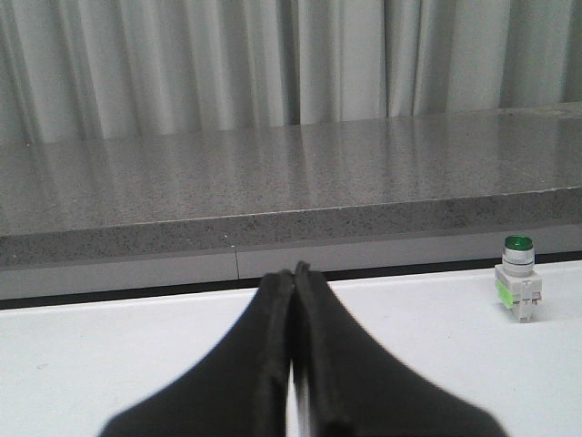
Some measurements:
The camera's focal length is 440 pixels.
Guess how far the point at (404, 55) is from the lens. Roughly is fine.
42 inches.

Guess how far the point at (32, 25) is from the lens. Roughly is fine.
40 inches.

Guess how far the point at (237, 43) is from the lens. Roughly is fine.
42 inches.

